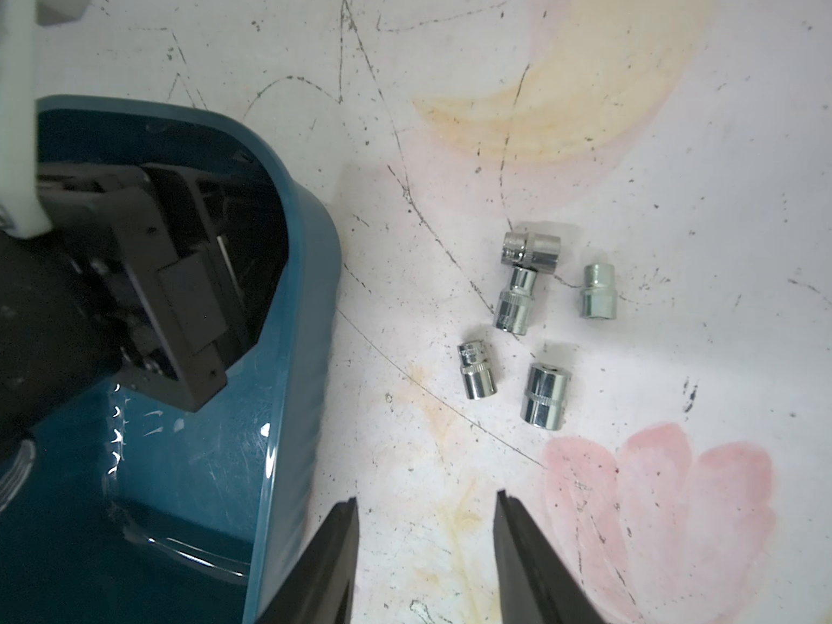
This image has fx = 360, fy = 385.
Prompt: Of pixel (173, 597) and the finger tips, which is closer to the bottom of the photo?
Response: Pixel (173, 597)

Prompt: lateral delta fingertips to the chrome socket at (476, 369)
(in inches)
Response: Right 1.0 in

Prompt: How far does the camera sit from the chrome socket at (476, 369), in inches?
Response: 6.9 in

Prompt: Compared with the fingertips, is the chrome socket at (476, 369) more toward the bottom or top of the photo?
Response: Top

